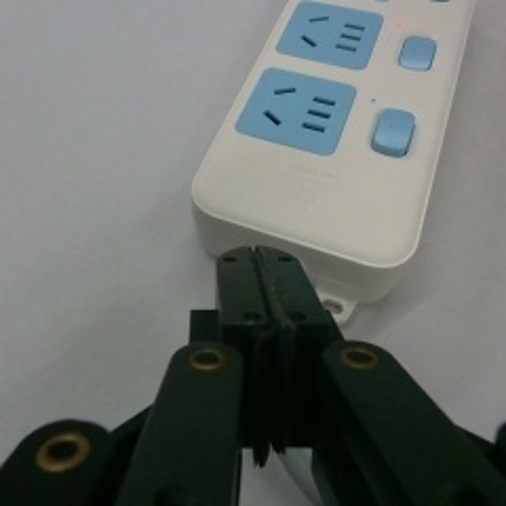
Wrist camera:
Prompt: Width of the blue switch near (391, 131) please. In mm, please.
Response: approx. 12mm

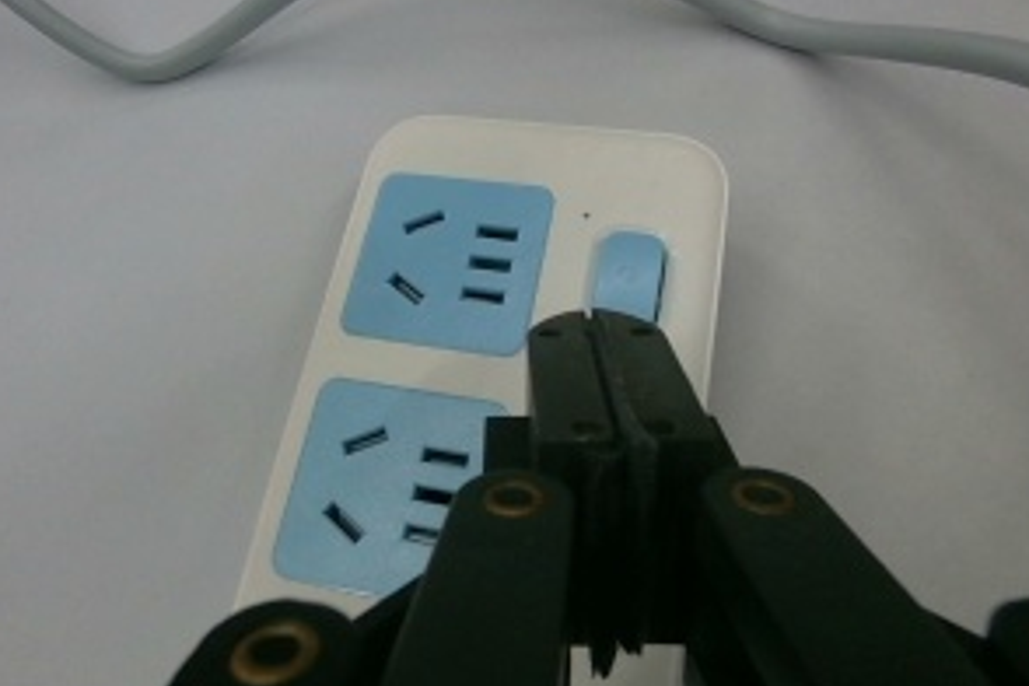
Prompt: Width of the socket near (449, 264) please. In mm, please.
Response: approx. 34mm

